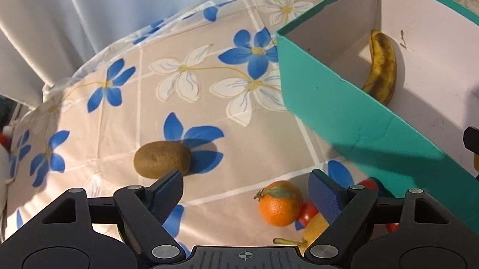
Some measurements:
If this photo were turned upside down, would the tangerine located at (280,200) show up to the left or right of the banana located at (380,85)?

Right.

A gripper sweeps horizontally across the image from the left edge to the right edge. Which does it pass first, the banana or the tangerine located at (280,200)?

The tangerine.

If the teal box located at (460,67) were nudged away from the picture's centre line, which way would it travel, right or left?

Right.

